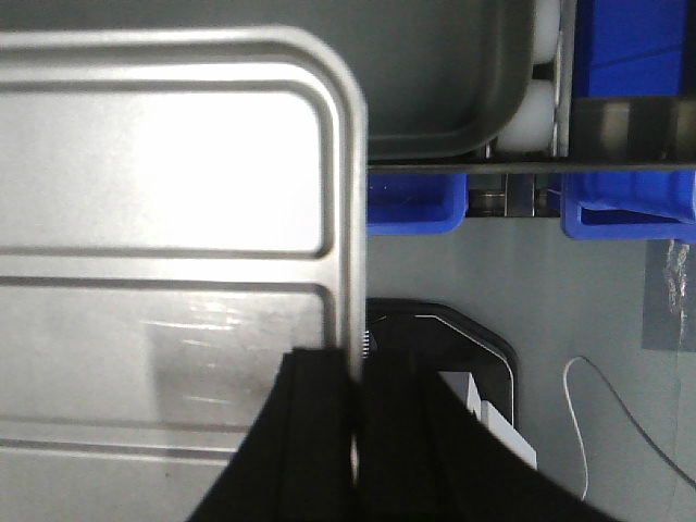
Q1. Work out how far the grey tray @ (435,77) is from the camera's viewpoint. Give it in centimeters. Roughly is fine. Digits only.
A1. 24

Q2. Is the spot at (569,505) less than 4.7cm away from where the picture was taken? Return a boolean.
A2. False

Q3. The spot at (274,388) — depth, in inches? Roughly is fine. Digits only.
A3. 4

